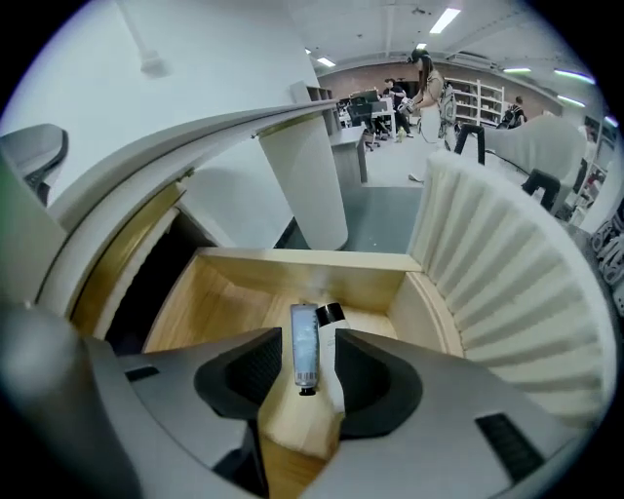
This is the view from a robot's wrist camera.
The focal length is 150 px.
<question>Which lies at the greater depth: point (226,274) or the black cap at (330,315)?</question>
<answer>point (226,274)</answer>
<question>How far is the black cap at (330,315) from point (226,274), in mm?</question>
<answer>178mm</answer>
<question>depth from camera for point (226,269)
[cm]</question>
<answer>20.6cm</answer>
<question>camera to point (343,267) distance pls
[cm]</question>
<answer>11.7cm</answer>
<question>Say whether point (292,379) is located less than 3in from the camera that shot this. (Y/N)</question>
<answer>N</answer>
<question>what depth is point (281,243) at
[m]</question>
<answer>1.076m</answer>
